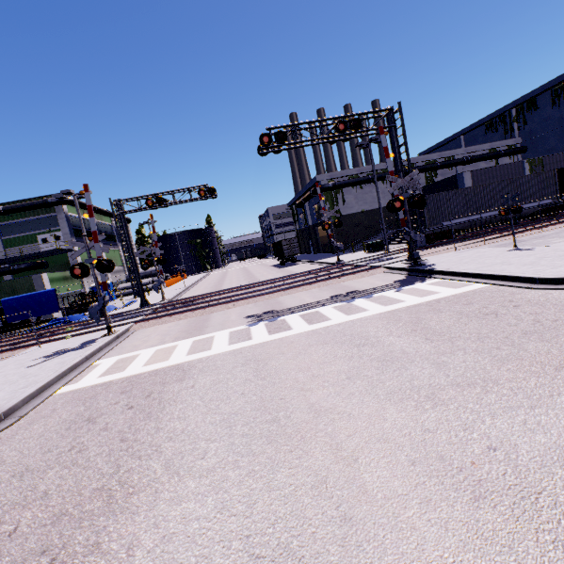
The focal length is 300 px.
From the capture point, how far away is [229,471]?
13.7 ft

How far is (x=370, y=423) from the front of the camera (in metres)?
4.59

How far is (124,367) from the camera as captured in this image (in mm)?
9972

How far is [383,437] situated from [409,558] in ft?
5.25

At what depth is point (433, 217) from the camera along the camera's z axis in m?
24.4

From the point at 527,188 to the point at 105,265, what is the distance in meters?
31.9

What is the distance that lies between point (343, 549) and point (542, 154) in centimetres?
5577

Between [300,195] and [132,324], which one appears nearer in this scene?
[132,324]

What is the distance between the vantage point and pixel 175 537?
335cm

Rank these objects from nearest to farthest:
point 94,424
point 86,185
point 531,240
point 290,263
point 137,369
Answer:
point 94,424 < point 137,369 < point 86,185 < point 531,240 < point 290,263

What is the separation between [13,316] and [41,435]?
23515mm

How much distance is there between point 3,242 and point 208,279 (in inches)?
1035

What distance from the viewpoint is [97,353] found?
1249 centimetres

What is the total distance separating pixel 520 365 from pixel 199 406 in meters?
5.99

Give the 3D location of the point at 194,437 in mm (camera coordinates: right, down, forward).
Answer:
(-1494, 2638, 5165)

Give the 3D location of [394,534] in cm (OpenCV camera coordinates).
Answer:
(106, 237, 292)

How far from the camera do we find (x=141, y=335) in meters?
14.6

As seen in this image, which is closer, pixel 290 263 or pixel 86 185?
pixel 86 185

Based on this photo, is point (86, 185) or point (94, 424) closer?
point (94, 424)

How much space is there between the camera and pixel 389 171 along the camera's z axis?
51.6ft

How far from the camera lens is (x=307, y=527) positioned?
10.3ft

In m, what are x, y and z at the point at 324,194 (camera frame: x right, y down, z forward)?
(5.65, -11.78, 40.24)

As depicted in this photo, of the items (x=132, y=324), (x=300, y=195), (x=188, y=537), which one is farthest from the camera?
(x=300, y=195)
